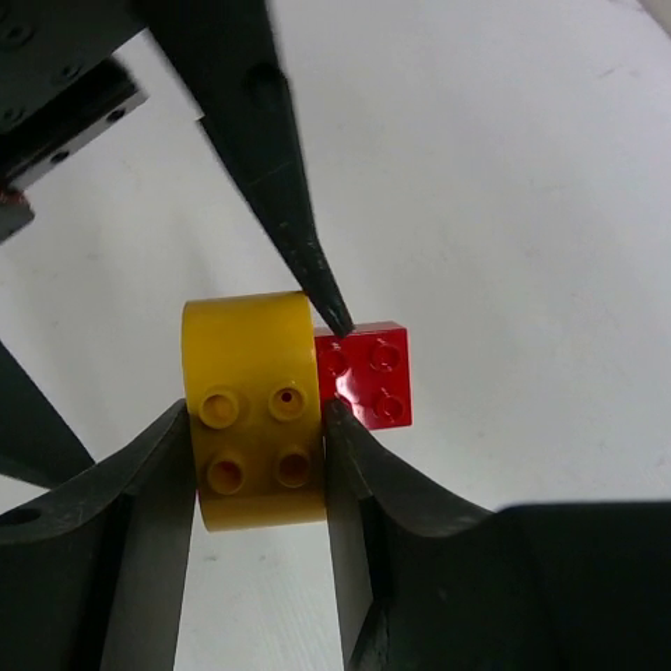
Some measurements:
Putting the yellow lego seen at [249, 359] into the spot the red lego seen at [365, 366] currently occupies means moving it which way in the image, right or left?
Right.
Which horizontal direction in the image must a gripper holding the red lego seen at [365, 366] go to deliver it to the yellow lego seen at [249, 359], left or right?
Left.
